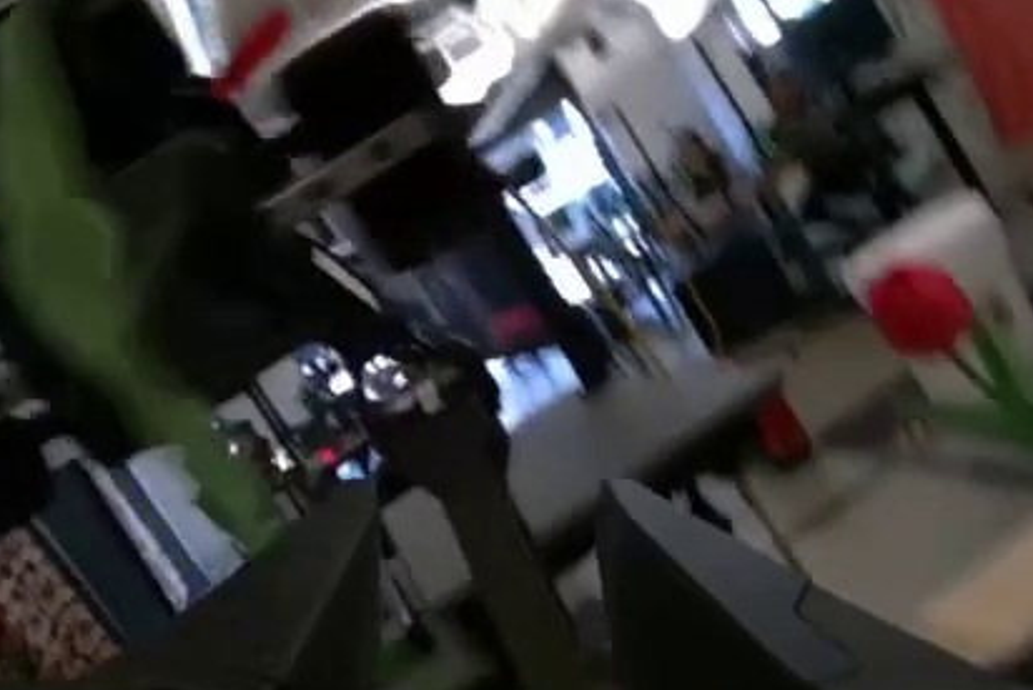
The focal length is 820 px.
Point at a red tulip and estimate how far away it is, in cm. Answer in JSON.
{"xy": [921, 307], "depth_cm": 32.5}
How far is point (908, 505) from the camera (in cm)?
232.3
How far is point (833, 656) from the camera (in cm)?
6.0
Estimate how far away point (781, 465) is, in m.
3.027
